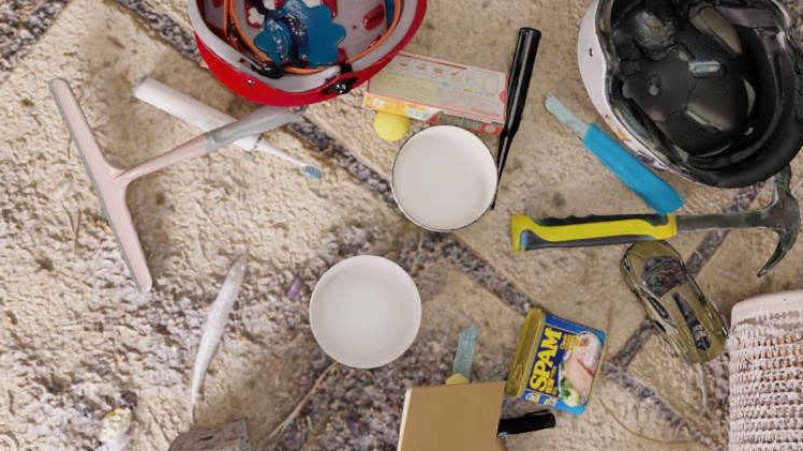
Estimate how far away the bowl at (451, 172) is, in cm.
108.3
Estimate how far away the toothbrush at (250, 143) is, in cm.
107.5
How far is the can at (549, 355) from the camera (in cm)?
109.3
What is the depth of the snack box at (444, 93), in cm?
109.0
